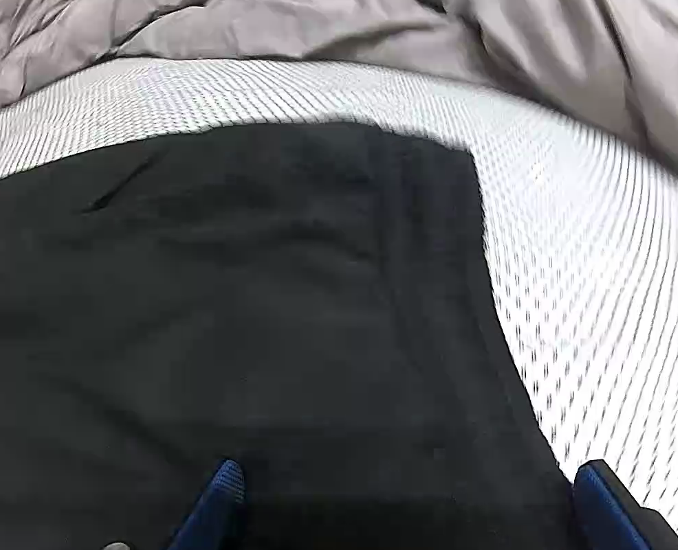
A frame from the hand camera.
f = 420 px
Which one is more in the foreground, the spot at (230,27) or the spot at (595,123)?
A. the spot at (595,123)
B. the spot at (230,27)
A
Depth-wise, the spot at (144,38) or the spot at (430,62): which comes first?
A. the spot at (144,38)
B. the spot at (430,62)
B
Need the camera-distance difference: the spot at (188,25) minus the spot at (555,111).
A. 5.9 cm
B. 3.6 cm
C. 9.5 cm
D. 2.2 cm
C
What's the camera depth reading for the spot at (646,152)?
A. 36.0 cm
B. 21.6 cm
A
